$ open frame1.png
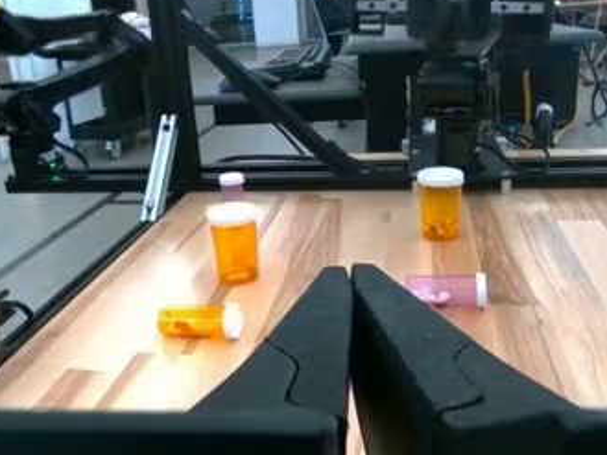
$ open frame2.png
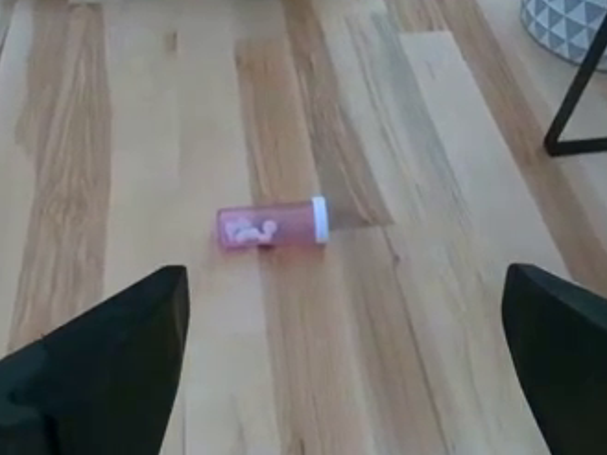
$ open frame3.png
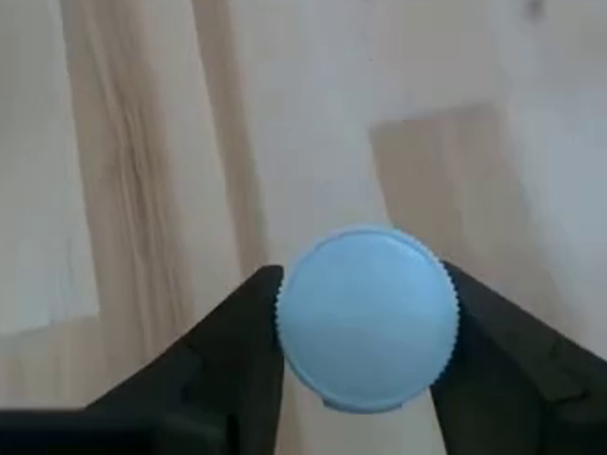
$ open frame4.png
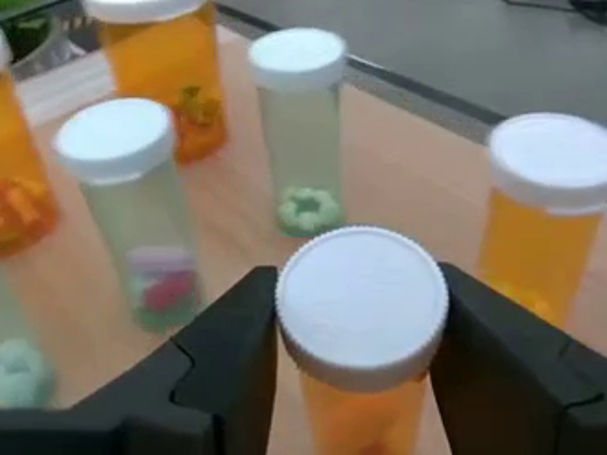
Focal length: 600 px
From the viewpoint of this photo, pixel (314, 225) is 196 mm away.
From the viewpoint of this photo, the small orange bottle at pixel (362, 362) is 86 mm away.
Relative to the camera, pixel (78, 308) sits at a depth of 180 mm.
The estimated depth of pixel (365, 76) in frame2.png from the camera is 446 mm.
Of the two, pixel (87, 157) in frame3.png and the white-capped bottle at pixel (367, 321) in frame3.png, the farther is pixel (87, 157) in frame3.png.
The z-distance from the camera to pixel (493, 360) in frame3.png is 75 mm.
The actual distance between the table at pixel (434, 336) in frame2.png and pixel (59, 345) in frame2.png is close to 271 mm.
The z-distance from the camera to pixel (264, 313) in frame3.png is 87 mm.
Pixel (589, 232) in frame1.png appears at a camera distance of 605 mm.
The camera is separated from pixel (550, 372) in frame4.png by 68 mm.
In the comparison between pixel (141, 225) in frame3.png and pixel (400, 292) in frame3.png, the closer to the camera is pixel (400, 292) in frame3.png.
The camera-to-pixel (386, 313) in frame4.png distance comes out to 91 mm.
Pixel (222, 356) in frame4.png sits 72 mm from the camera.
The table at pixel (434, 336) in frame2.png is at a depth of 323 mm.
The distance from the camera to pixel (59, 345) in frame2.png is 74 mm.
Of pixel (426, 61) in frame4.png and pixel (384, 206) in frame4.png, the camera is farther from pixel (426, 61) in frame4.png.
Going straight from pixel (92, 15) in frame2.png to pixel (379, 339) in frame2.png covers 363 mm.
